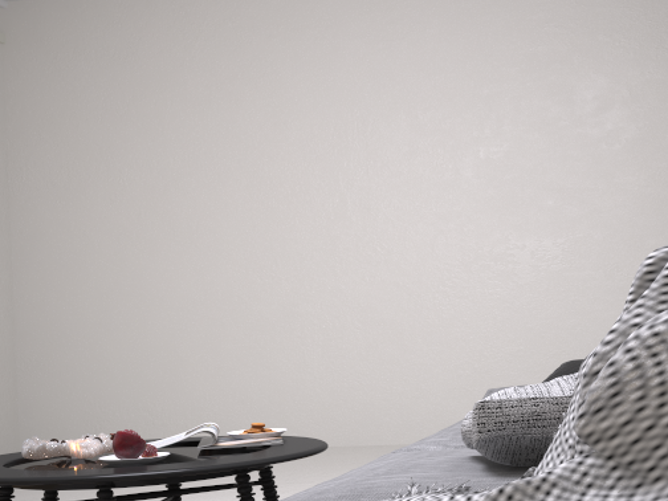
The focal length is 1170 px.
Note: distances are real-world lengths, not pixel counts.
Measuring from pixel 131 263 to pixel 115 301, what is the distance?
0.95 feet

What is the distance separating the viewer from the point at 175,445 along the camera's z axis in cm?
332

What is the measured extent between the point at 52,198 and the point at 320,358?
2252 mm

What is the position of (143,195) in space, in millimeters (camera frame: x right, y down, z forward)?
(-1298, -373, 8344)

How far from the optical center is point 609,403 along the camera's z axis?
1369mm

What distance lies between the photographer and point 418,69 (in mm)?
7824

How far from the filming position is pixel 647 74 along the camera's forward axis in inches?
290

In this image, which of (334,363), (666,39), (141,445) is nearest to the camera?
(141,445)

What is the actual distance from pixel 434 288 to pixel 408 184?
0.71 metres

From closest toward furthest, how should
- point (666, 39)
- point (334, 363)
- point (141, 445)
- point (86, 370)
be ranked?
1. point (141, 445)
2. point (666, 39)
3. point (334, 363)
4. point (86, 370)

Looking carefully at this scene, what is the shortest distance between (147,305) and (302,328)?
1127 millimetres

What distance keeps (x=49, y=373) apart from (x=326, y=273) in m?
2.13

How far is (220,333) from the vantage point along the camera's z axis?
8125 millimetres

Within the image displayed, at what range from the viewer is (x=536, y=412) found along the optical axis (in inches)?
79.6

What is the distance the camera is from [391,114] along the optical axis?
25.8ft

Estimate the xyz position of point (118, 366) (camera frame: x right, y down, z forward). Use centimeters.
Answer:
(-148, 81, 833)

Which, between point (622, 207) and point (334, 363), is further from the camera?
point (334, 363)

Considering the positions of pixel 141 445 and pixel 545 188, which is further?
pixel 545 188

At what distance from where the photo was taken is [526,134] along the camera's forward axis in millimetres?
7580

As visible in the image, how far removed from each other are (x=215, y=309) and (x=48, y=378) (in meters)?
1.33

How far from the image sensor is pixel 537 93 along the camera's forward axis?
7577mm

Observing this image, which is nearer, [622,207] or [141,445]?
[141,445]

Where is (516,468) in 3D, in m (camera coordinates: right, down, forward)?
(0.33, 0.40, 2.13)
